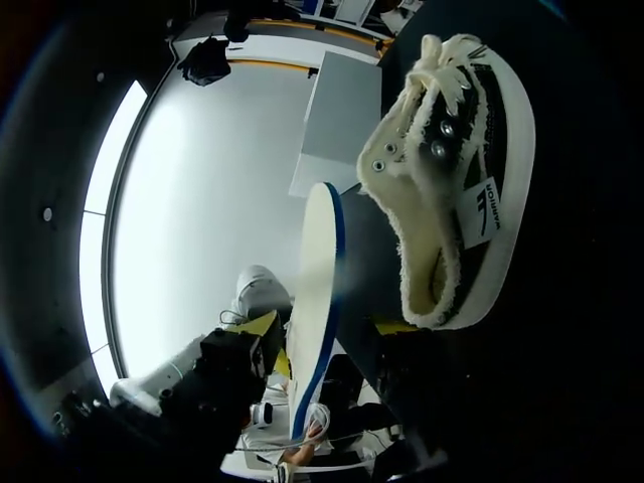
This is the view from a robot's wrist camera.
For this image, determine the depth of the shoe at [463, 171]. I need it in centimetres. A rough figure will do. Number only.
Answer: 9
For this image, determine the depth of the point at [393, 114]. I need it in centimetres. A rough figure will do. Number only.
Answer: 14
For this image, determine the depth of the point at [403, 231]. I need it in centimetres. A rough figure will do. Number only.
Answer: 16
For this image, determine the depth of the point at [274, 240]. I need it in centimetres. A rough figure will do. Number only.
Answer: 151
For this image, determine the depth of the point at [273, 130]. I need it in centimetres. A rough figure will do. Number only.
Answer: 155
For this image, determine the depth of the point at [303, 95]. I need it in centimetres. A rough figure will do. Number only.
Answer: 159
